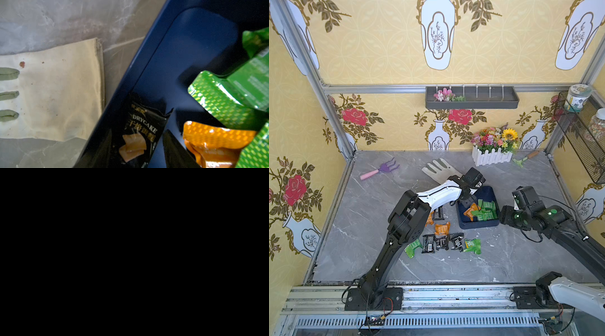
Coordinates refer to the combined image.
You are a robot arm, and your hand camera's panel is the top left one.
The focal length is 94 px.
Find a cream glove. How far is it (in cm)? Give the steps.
Pixel: (50, 87)
Endpoints: (52, 48), (52, 140)
Span in the image = 140 - 48 = 92 px
Real span ≈ 13.2 cm
Depth = focal length * real span / span in the image = 94 * 13.2 / 92 = 13.5 cm
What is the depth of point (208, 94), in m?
0.085
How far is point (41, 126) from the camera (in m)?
0.151
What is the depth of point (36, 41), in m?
0.157
